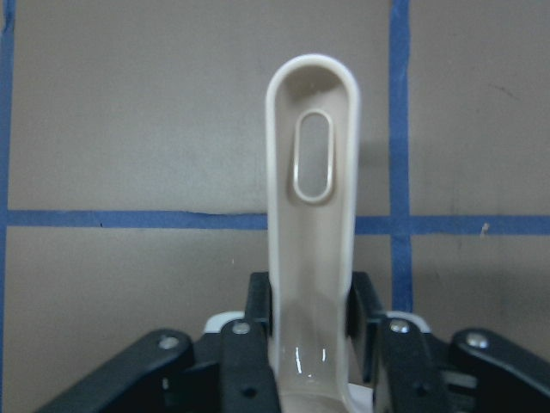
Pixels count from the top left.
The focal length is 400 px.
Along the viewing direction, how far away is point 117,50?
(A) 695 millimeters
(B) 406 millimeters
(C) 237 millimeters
(C)
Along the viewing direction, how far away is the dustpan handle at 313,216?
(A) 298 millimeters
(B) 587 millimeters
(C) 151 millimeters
(C)
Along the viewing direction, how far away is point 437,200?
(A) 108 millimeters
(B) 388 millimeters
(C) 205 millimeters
(C)
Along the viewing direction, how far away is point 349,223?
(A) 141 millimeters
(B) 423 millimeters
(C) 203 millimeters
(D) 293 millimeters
(A)
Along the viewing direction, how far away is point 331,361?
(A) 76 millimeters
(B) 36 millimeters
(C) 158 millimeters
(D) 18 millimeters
(C)
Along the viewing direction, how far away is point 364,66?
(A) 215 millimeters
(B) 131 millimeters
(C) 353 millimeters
(A)
